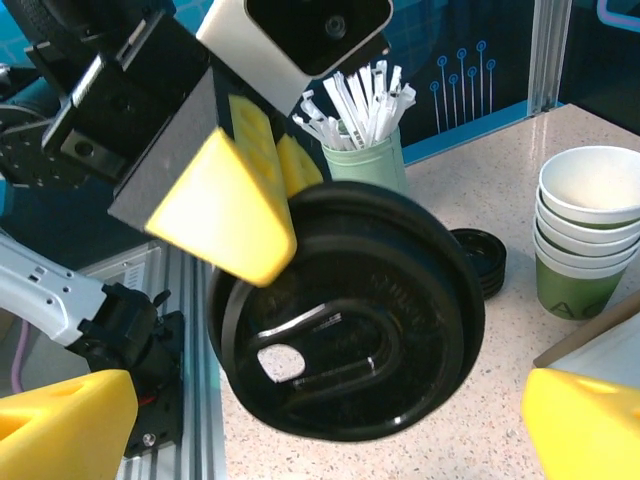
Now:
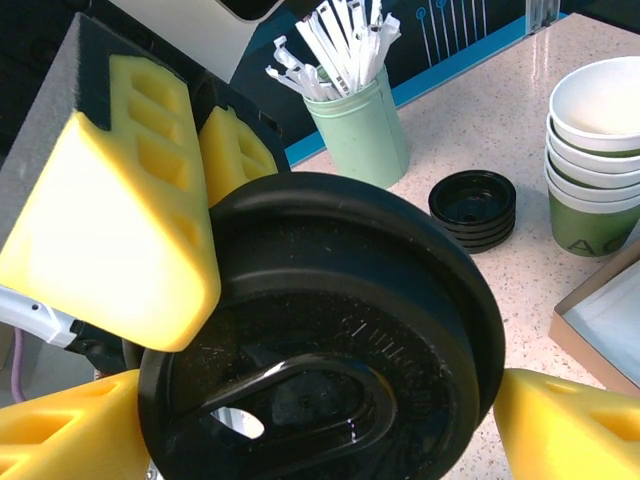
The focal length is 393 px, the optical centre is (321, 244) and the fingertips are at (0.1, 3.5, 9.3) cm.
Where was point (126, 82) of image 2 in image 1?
[238, 112]
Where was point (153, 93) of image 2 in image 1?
[250, 120]
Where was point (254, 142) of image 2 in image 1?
[309, 161]
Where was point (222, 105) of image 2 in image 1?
[289, 133]
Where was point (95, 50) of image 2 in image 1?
[221, 91]
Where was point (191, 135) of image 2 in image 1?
[273, 150]
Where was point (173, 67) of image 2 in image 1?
[258, 104]
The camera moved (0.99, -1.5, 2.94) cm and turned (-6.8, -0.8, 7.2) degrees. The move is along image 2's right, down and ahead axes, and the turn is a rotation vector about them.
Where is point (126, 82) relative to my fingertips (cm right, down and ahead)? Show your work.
Match in image 1: (238, 112)
Lens distortion: small
With the camera's turn undone = (238, 112) rotated by (6.8, 0.8, -7.2) degrees = (220, 70)
Disparity in x = 220 - 126 = 94 px
Pixels from centre = 220 - 321 = -101 px
Depth = (focal length · move right - pixels from centre · move ahead) / disparity = (393 · 0.99 - (-101) · 2.94) / 94 = (389.07 - (-296.94)) / 94 = 686.01 / 94 = 7.3 cm
Right of the camera = (x - centre x) · depth / focal length = (126 - 321) · 7.3 / 393 = -3.6 cm
Down from the camera = (y - centre y) · depth / focal length = (82 - 244) · 7.3 / 393 = -3.0 cm
From the fingertips = (right, down, depth) - fingertips = (-3.6, -3.0, 7.3) - (0.1, 3.5, 9.3) = (-3.7, -6.5, -2.0) cm
Would closing now pinch that exact spot? no
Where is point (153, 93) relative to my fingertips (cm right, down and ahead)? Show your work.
Match in image 1: (250, 120)
Lens distortion: small
With the camera's turn undone = (250, 120) rotated by (6.8, 0.8, -7.2) degrees = (234, 77)
Disparity in x = 234 - 153 = 81 px
Pixels from centre = 234 - 321 = -87 px
Depth = (focal length · move right - pixels from centre · move ahead) / disparity = (393 · 0.99 - (-87) · 2.94) / 81 = (389.07 - (-255.78)) / 81 = 644.85 / 81 = 8.0 cm
Right of the camera = (x - centre x) · depth / focal length = (153 - 321) · 8.0 / 393 = -3.4 cm
Down from the camera = (y - centre y) · depth / focal length = (93 - 244) · 8.0 / 393 = -3.1 cm
From the fingertips = (right, down, depth) - fingertips = (-3.4, -3.1, 8.0) - (0.1, 3.5, 9.3) = (-3.5, -6.6, -1.3) cm
Would closing now pinch that exact spot? no
